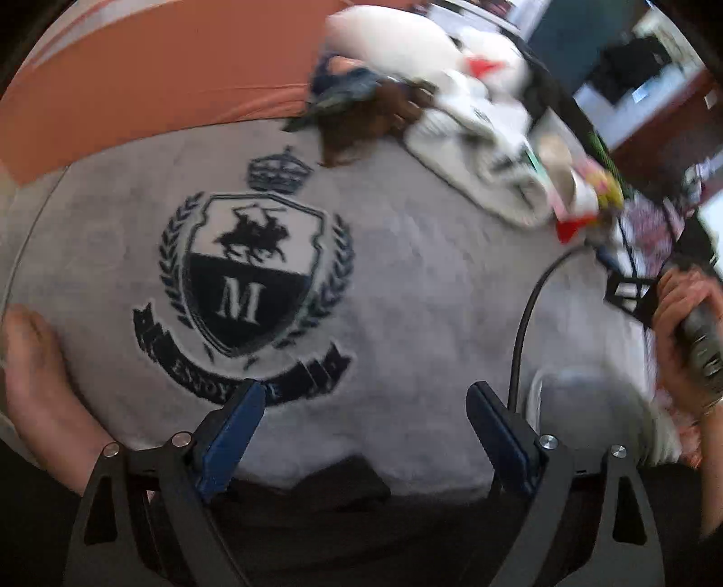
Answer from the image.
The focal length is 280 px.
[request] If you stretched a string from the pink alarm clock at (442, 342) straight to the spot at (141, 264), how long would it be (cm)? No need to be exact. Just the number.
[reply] can't see any pink alarm clock
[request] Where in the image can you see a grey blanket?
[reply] (407, 280)
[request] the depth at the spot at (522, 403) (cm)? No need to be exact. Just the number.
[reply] 16
